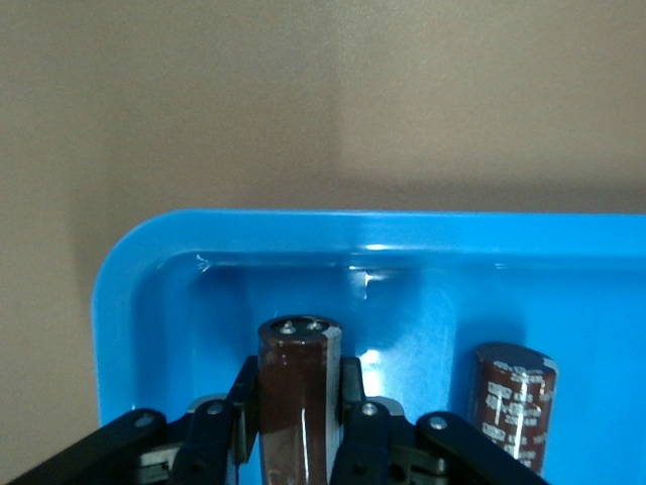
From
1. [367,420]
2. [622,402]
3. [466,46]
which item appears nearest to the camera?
[367,420]

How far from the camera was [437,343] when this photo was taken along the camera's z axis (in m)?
0.162

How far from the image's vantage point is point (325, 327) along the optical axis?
5.61 inches

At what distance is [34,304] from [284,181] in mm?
113

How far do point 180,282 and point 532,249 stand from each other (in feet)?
0.405

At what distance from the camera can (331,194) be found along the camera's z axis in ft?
0.505

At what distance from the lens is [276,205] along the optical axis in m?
0.154

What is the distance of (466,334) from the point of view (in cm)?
16.2

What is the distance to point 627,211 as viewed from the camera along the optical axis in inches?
6.24

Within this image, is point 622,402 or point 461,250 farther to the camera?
point 622,402

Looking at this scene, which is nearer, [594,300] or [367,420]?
[367,420]

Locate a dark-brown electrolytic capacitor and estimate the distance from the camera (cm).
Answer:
[299, 390], 13.1 cm

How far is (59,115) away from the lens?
14.7 cm

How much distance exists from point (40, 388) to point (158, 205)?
9.4 centimetres

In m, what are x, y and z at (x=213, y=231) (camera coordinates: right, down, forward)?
(-0.035, -0.005, 0.122)

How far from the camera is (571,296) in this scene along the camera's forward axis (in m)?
0.160

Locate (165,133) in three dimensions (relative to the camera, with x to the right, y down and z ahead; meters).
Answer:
(-0.062, -0.043, 0.149)

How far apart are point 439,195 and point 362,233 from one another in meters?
0.049
